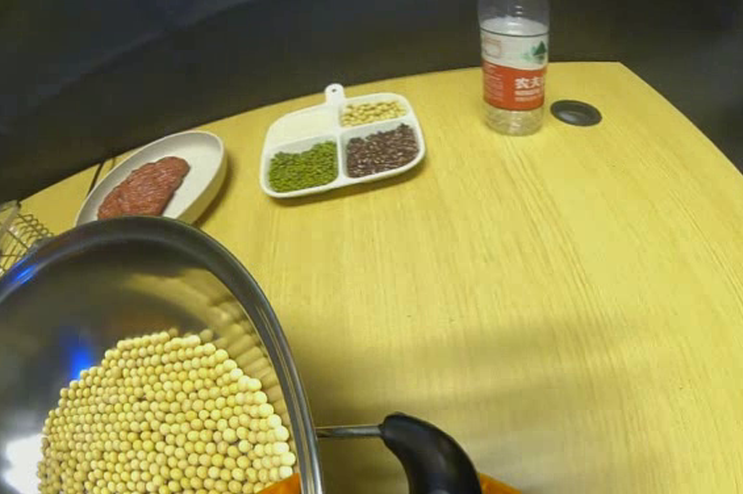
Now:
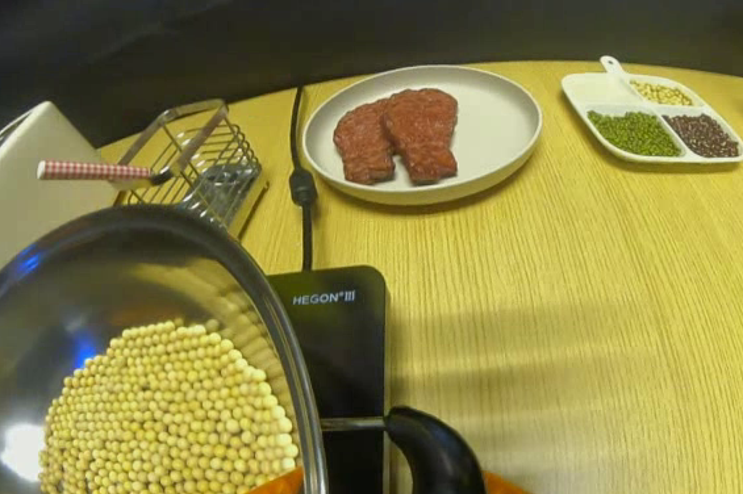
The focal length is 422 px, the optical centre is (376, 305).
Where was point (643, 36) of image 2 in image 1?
[378, 50]
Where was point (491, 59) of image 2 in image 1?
[232, 113]
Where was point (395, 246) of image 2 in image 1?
hidden
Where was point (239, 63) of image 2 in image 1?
[62, 146]
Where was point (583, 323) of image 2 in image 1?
hidden
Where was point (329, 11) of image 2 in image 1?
[108, 98]
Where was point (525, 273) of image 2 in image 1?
hidden
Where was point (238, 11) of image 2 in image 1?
[50, 109]
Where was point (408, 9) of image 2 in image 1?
[164, 84]
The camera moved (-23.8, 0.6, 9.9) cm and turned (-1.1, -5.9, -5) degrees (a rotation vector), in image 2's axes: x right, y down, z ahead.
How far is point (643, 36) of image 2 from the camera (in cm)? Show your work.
Same point in image 1: (378, 50)
Lens distortion: too large to triangulate
Depth by eye ≈ 32.8 cm
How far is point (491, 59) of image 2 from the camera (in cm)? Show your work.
Same point in image 1: (232, 113)
Lens distortion: too large to triangulate
Depth by eye ≈ 40.9 cm
